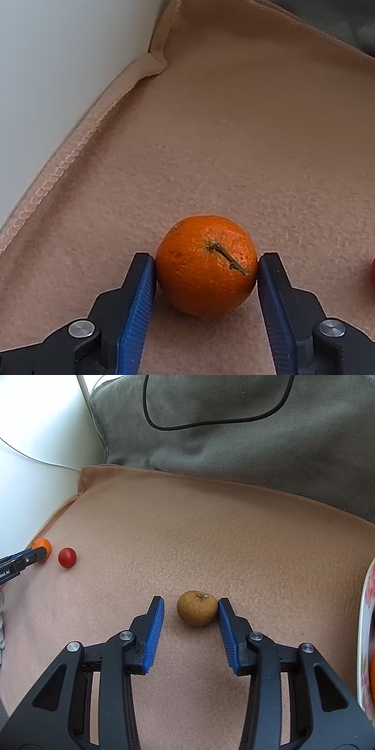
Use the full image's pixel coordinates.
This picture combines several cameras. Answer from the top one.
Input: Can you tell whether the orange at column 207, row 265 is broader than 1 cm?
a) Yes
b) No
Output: a)
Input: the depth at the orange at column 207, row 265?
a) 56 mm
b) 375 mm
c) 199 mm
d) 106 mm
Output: d)
